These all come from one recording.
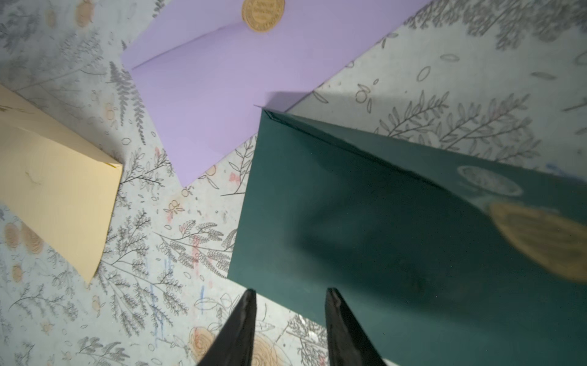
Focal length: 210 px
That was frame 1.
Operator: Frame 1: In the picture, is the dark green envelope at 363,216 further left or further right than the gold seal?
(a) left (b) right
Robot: b
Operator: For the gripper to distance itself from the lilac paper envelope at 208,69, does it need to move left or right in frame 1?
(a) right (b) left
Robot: a
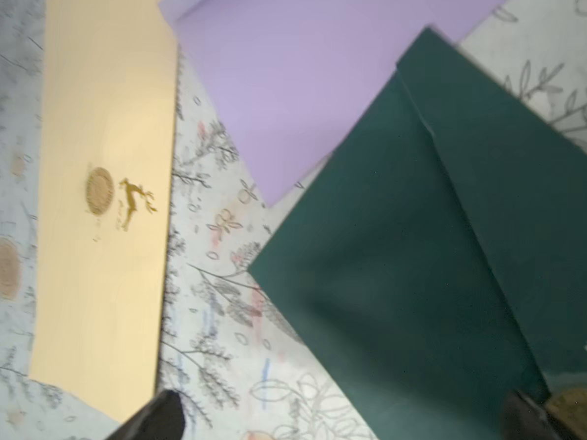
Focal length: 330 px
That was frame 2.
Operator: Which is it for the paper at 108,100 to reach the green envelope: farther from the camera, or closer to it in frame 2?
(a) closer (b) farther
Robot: a
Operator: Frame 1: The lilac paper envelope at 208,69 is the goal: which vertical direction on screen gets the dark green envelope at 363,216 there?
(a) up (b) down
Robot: a
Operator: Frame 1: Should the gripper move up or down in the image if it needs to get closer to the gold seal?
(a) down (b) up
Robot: b
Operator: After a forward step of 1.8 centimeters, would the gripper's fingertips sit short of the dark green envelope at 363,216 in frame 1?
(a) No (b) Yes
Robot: b
